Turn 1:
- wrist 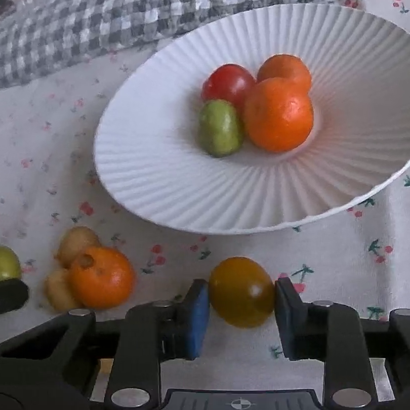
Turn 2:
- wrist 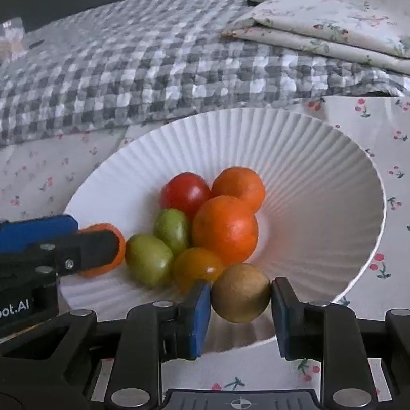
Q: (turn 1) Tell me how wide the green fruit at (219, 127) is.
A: 2.4 centimeters
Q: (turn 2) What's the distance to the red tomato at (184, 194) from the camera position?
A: 24.6 centimeters
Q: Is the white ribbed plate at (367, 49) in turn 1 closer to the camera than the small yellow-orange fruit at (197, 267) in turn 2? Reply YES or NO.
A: NO
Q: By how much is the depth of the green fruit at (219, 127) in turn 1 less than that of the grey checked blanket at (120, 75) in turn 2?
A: 19.0 centimeters
